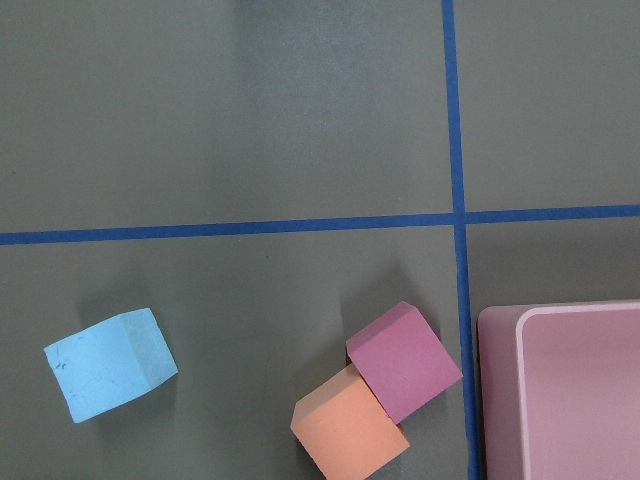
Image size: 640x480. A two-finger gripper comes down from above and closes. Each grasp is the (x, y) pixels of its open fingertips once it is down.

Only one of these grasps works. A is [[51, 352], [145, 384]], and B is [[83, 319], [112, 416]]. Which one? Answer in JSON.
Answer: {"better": "B", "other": "finger_hits_object"}

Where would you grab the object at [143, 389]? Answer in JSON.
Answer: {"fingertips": [[68, 330], [163, 394]]}

